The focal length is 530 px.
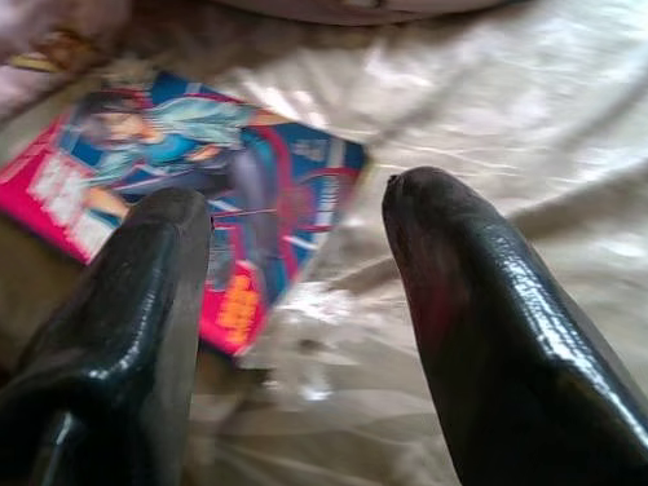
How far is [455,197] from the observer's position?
0.081 metres

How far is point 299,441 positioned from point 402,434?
0.050 m

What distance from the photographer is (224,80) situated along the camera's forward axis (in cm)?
36.9

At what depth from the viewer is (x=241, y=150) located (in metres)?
0.316

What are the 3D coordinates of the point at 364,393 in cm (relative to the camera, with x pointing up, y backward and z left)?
(-7.2, -25.4, -1.9)

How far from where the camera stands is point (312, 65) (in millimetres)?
381

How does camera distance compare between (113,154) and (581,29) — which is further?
(581,29)

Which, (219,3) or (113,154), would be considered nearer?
(113,154)

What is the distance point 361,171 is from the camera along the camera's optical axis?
0.302 m

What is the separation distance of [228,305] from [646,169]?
0.865 ft

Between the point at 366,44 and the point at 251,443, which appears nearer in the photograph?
the point at 251,443

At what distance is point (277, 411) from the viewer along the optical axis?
0.256m

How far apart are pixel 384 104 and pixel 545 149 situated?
0.108m

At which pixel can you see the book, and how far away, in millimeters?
(251, 179), 304 millimeters

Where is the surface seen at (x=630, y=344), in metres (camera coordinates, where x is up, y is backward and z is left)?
(-0.050, -0.267, -0.151)

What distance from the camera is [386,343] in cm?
26.4

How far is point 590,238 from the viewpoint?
0.980 ft

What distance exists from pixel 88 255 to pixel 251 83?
171 millimetres
